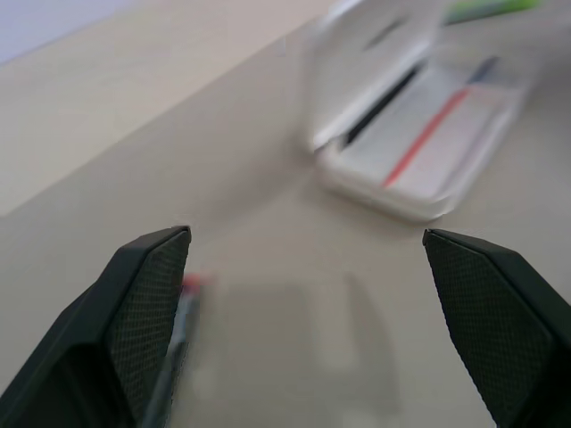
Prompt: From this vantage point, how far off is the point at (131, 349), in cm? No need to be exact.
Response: It's 6 centimetres away.

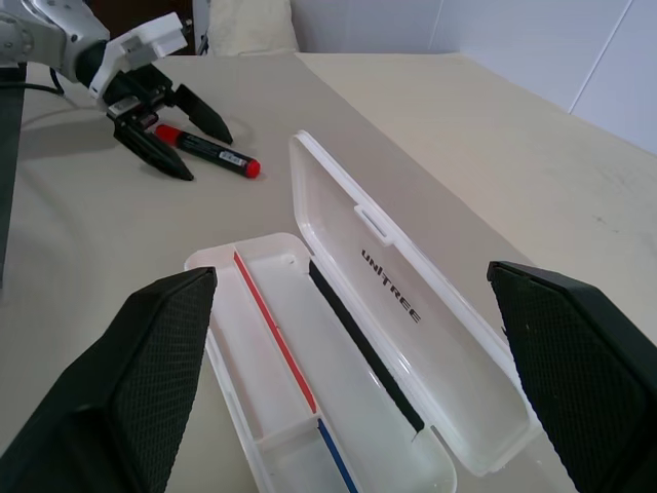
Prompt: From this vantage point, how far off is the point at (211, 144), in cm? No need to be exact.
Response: It's 39 centimetres away.

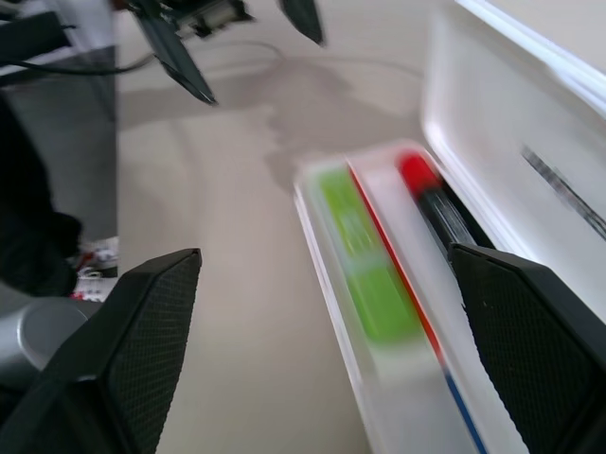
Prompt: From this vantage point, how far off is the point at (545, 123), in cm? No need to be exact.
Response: It's 15 centimetres away.

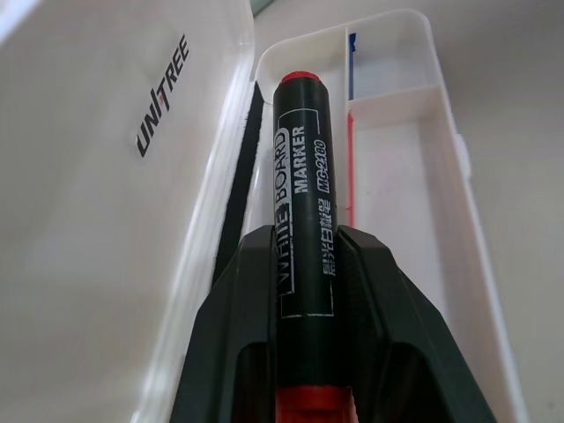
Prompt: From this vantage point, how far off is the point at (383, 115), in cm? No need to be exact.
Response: It's 15 centimetres away.

